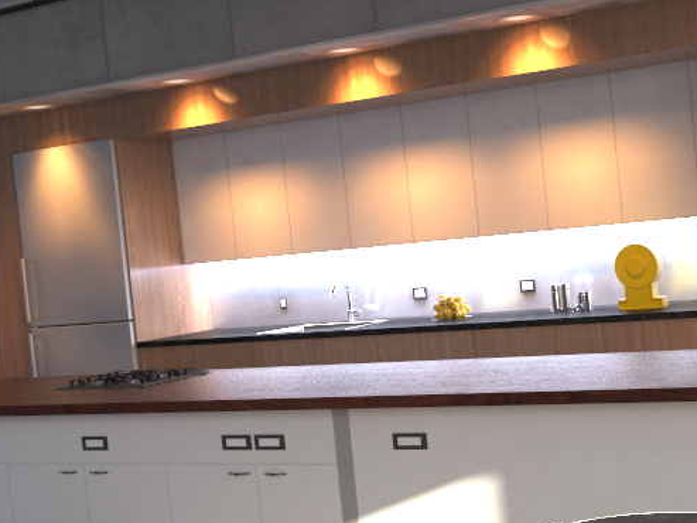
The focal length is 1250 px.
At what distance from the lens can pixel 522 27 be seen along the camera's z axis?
22.9 feet

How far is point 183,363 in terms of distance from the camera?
8.56m

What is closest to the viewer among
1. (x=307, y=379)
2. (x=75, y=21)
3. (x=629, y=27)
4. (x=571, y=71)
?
(x=307, y=379)

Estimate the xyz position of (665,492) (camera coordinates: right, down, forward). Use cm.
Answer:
(116, 85, 448)

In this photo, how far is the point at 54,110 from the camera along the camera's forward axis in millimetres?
9058

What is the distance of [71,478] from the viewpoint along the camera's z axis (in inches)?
243

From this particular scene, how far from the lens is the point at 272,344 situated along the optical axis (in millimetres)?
8124

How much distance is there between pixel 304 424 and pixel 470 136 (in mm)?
3023

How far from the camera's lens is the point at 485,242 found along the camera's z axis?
8.08m

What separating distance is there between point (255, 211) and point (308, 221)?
0.46 meters

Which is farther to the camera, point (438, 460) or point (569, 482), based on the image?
point (438, 460)

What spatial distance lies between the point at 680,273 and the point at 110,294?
3885 millimetres

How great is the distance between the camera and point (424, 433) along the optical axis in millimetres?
5037

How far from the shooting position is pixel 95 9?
319 inches

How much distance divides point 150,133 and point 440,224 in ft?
6.84

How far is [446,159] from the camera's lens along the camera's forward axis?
7941 millimetres

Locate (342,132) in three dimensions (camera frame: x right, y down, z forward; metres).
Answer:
(-0.03, -0.86, 8.37)

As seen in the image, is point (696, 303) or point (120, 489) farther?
point (696, 303)

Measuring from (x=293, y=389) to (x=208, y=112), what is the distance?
319cm

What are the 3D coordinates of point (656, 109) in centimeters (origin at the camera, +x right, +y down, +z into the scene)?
(178, -88, 713)

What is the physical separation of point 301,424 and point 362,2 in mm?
2683

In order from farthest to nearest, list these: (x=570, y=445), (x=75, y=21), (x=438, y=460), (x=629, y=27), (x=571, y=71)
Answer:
(x=75, y=21) → (x=571, y=71) → (x=629, y=27) → (x=438, y=460) → (x=570, y=445)

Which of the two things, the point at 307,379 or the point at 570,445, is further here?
the point at 307,379
